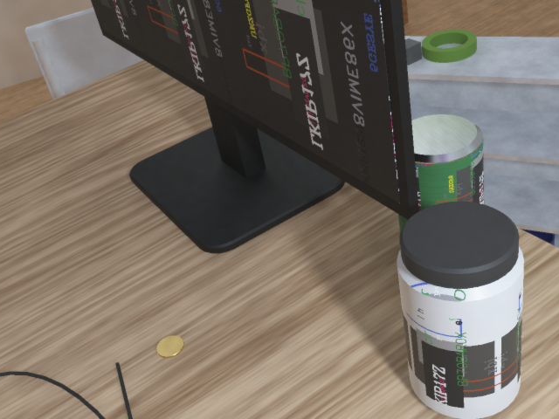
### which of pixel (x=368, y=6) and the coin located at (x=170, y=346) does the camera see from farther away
the coin located at (x=170, y=346)

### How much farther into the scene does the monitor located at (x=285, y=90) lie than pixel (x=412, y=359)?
83 millimeters

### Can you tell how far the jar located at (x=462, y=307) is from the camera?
388 millimeters

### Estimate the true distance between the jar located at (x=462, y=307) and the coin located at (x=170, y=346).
257 millimeters

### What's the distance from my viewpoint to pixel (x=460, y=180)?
498 millimeters

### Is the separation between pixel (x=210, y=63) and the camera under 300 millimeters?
no

